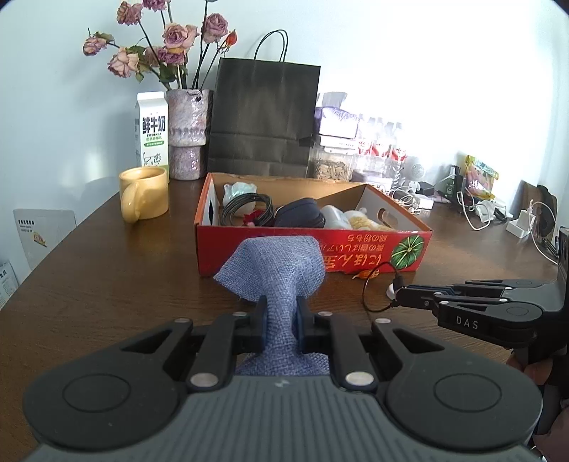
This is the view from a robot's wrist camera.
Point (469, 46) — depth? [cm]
58.9 cm.

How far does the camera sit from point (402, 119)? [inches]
28.6 in.

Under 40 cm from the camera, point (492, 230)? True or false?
False.

